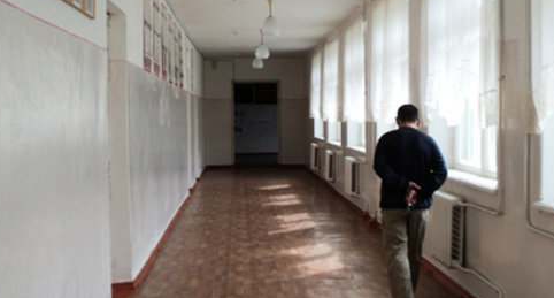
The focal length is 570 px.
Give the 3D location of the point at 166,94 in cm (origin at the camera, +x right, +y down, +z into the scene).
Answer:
(-149, -72, 772)

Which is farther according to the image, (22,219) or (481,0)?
(481,0)

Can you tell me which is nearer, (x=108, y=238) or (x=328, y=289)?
(x=108, y=238)

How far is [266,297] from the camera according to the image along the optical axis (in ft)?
15.9

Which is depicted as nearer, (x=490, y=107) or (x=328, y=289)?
(x=490, y=107)

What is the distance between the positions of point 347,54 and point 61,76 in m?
7.71

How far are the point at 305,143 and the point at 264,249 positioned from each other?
1115cm

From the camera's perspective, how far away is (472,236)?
4.57 metres

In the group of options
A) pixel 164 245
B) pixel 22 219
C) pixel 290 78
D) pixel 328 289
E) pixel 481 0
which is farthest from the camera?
pixel 290 78

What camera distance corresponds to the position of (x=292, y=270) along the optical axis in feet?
18.7

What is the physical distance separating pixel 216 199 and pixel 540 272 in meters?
7.88

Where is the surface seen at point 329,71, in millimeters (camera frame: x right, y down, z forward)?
(1150, -1689, 12573)

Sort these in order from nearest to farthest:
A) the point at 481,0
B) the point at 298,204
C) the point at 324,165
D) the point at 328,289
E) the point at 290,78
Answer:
1. the point at 481,0
2. the point at 328,289
3. the point at 298,204
4. the point at 324,165
5. the point at 290,78

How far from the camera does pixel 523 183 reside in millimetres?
3716

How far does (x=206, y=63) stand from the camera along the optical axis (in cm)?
1738

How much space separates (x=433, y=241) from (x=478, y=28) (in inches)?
74.3

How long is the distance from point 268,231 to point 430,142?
3850 millimetres

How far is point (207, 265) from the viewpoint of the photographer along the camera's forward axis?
19.6ft

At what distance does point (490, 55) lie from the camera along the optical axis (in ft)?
13.3

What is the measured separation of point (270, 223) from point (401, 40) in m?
3.30

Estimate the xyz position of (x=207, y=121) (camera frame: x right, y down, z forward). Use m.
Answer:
(-2.12, -0.84, 17.50)

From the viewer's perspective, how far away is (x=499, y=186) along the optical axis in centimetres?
404

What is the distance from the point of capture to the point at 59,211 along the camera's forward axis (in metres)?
2.95
